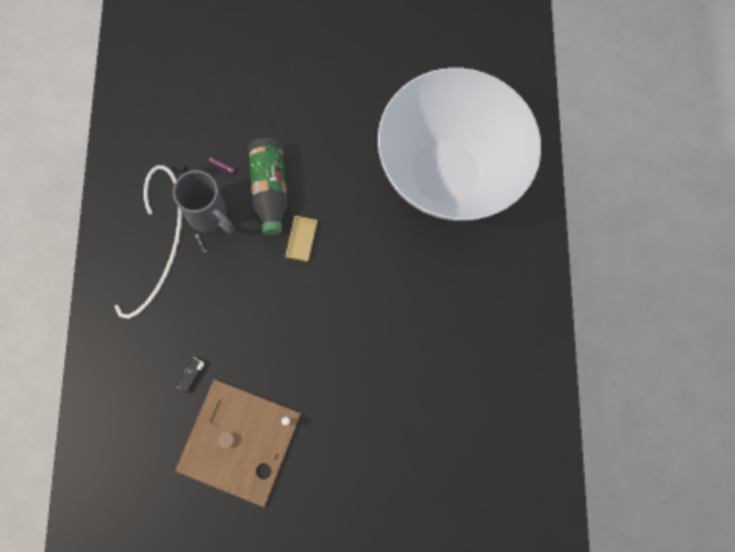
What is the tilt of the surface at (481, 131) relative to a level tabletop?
55°

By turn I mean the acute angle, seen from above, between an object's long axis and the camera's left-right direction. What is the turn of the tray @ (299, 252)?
79°

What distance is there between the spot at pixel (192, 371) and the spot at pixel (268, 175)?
327 mm

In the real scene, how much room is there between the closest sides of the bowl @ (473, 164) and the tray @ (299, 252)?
142 mm

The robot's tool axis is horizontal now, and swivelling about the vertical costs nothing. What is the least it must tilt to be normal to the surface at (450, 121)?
36°

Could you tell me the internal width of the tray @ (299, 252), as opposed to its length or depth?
32 mm

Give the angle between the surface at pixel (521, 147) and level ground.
64°

